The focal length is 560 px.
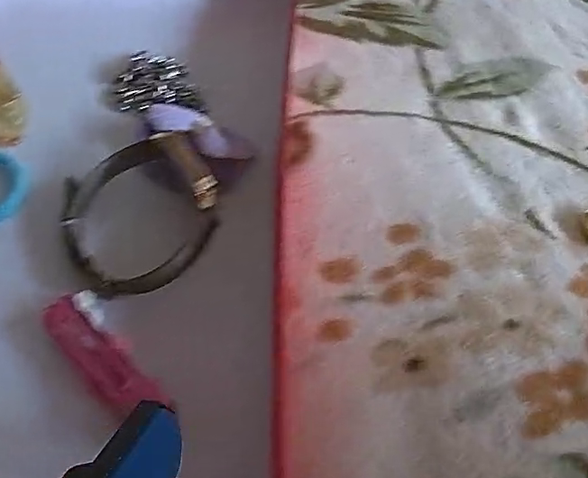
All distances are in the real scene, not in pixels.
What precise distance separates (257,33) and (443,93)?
103 mm

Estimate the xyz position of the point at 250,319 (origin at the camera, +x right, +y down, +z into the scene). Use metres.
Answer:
(-0.015, 0.027, 0.186)

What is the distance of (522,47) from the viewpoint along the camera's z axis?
0.962 ft

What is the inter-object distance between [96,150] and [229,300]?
0.10 metres

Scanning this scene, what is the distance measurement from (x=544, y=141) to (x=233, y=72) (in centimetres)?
15.7

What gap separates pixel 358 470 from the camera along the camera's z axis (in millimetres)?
158

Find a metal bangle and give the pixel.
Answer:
(133, 278)

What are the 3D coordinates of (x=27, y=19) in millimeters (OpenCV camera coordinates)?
(-163, -128, 286)

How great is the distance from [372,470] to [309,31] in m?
0.24

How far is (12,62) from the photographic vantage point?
0.26 metres

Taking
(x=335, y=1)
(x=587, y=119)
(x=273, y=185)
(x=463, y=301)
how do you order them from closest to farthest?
1. (x=463, y=301)
2. (x=273, y=185)
3. (x=587, y=119)
4. (x=335, y=1)

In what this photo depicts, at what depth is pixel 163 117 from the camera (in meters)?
0.22

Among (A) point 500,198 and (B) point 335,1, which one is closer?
(A) point 500,198

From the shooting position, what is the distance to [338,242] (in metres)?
0.21

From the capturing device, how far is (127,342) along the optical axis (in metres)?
0.18

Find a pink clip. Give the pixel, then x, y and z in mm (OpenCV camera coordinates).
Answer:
[100,353], at (-63, 36, 169)

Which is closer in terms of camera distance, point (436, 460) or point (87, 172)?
point (436, 460)

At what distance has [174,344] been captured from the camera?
0.18 m

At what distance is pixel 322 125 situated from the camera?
0.819 feet
